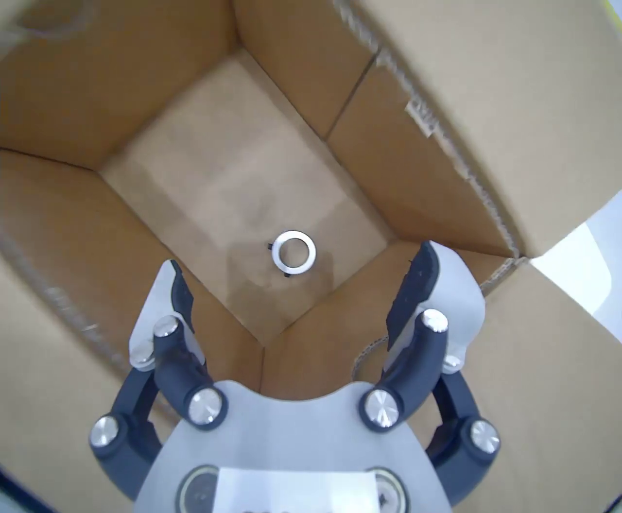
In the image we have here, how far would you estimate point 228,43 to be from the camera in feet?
0.76

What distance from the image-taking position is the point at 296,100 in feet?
0.80

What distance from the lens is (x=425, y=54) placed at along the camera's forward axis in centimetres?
11.3

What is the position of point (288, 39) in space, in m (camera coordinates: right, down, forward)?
(-0.012, -0.161, 0.172)

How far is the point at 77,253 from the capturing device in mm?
159

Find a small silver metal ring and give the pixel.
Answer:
[276,252]

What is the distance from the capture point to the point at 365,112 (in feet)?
0.55

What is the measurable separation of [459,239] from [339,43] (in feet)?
0.52

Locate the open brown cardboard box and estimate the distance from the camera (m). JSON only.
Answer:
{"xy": [412, 160], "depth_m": 0.160}

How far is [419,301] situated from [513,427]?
11.3 centimetres

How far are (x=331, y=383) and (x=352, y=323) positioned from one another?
0.188 ft

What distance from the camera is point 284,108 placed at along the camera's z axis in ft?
0.85

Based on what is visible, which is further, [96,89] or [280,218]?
[280,218]

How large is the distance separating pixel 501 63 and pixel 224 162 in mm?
246

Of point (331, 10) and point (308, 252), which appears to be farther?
point (308, 252)

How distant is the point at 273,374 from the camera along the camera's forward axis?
9.14 inches

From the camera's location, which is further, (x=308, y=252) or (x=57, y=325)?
(x=308, y=252)

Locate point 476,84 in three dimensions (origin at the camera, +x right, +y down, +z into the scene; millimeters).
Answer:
(93, -87, 115)

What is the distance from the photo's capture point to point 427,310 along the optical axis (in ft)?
0.25
